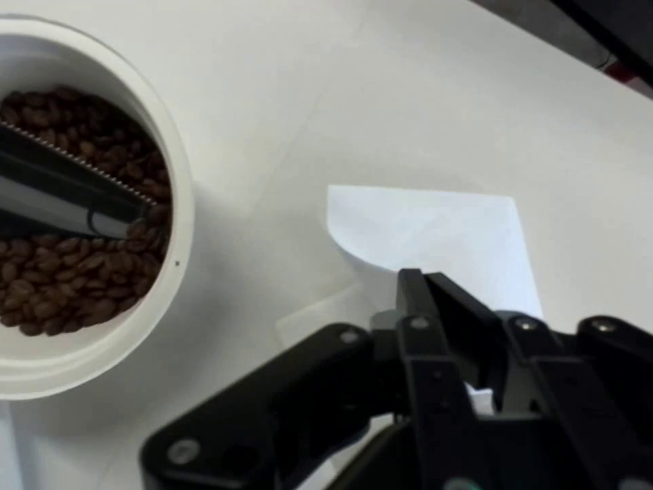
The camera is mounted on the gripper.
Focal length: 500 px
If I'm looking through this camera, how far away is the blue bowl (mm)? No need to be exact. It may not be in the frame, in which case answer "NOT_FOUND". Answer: NOT_FOUND
At what distance from the camera does pixel (x=64, y=22) appear (mm)? No need to be exact. Answer: 263 millimetres
